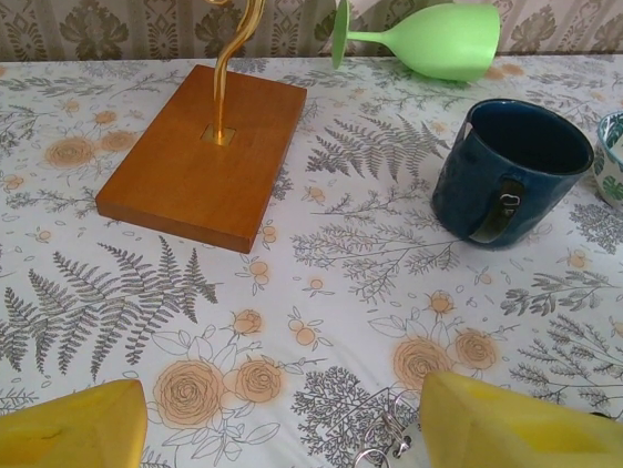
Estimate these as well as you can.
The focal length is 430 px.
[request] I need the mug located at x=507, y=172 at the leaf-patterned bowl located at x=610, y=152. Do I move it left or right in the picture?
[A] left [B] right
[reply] [B]
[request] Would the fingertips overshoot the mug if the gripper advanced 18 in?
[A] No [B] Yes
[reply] [B]
